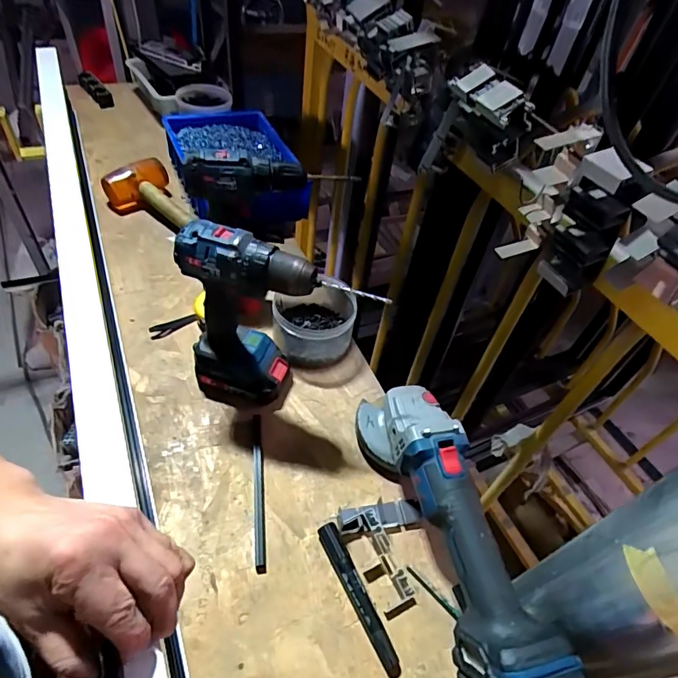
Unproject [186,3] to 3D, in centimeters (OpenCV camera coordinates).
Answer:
(-69.2, -151.9, 212.5)

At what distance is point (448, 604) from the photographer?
46.0 centimetres

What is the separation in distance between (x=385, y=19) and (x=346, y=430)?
1.871 ft

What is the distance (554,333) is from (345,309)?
1.075 meters

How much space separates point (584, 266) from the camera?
0.480 m

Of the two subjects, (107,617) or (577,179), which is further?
(577,179)

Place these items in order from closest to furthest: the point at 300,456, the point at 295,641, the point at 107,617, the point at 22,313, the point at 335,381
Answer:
the point at 107,617 → the point at 295,641 → the point at 300,456 → the point at 335,381 → the point at 22,313

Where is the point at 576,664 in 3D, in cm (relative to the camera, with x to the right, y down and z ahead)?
(18.1, 24.9, 35.1)

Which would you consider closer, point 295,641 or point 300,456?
point 295,641

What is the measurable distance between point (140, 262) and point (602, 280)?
2.207 ft

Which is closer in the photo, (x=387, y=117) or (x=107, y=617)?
(x=107, y=617)

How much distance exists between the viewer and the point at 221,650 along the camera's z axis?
0.422 meters

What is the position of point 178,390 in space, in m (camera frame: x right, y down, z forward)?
(-0.211, 0.068, 0.610)

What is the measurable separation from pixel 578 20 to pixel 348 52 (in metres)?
0.418

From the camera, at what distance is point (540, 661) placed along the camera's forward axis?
0.346m

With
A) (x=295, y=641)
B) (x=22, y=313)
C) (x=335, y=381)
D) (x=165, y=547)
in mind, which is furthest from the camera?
(x=22, y=313)

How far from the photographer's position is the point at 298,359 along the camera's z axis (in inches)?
25.54

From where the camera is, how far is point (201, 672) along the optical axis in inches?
16.09

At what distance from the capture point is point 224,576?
46.3cm

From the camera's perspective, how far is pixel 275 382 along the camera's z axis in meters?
0.590

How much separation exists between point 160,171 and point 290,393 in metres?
0.567

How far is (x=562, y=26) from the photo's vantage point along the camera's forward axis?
1.971ft

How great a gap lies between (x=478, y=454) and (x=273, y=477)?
96.2 centimetres
